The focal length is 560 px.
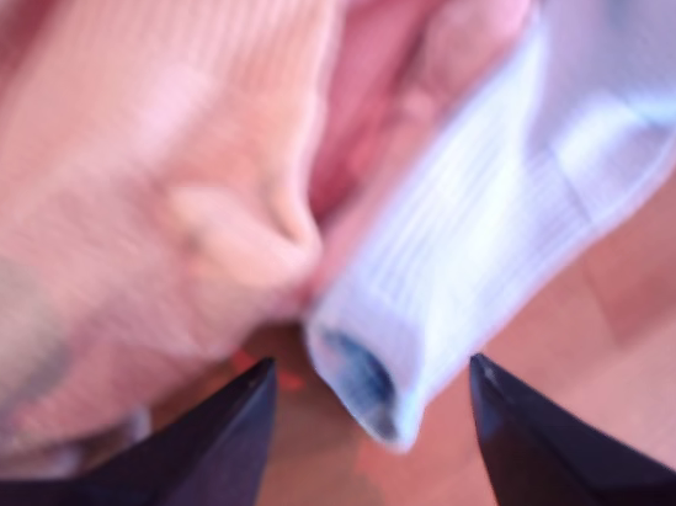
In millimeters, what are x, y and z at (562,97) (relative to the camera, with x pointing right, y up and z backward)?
(69, 47, -169)

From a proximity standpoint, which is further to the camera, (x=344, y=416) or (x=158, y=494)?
(x=344, y=416)

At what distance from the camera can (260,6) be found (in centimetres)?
12.9

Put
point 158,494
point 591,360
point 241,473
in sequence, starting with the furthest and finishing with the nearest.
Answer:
point 591,360 → point 241,473 → point 158,494

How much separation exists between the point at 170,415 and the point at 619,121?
0.156 meters

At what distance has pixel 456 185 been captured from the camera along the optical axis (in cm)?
14.7

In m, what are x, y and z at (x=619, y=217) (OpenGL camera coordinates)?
(0.096, 0.012, -0.188)

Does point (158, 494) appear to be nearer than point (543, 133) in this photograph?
Yes

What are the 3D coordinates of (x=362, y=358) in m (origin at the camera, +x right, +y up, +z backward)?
(0.006, -0.024, -0.124)

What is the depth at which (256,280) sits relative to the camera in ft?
0.381

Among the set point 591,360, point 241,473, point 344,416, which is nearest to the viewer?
point 241,473

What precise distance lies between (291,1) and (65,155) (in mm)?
61

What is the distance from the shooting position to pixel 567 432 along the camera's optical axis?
0.092m

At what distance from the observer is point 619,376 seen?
0.188 m

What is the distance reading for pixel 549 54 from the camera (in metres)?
0.163

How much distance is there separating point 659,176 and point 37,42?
185 millimetres

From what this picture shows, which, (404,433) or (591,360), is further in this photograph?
(591,360)

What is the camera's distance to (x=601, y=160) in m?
0.171

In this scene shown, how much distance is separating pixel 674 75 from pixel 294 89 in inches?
4.70

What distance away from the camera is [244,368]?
153 millimetres

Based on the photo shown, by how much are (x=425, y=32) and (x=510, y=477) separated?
11.5 cm

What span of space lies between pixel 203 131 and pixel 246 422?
63 millimetres

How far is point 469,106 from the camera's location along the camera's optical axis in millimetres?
155
